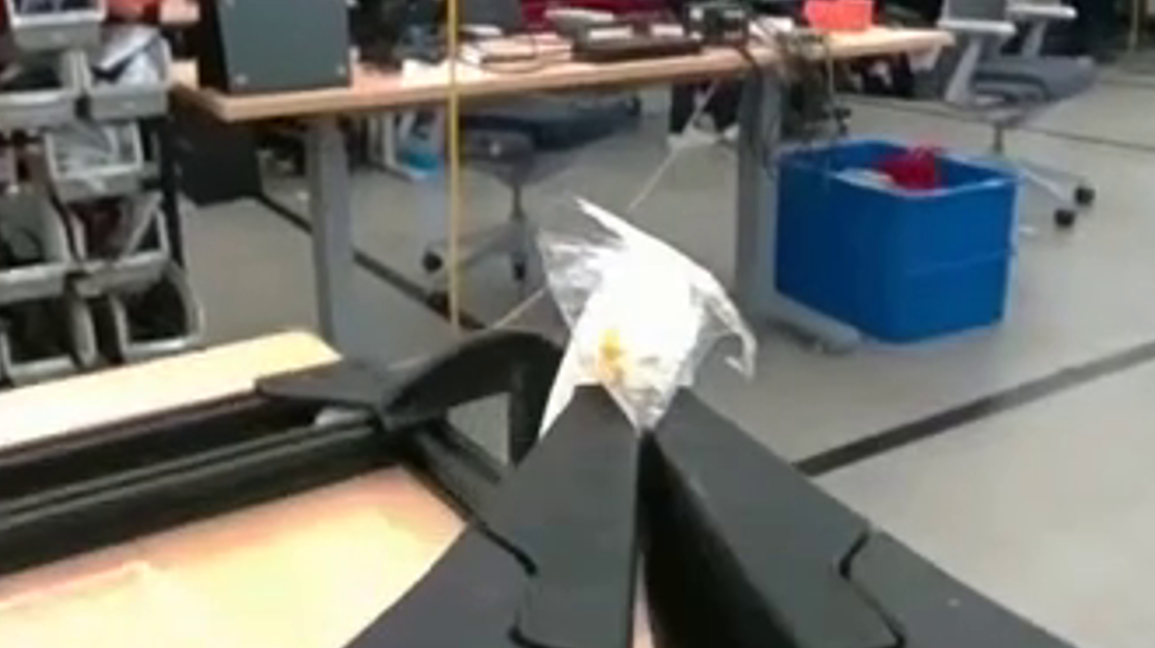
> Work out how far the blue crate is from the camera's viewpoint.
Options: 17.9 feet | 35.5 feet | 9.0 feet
9.0 feet
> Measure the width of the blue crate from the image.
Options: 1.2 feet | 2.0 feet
2.0 feet
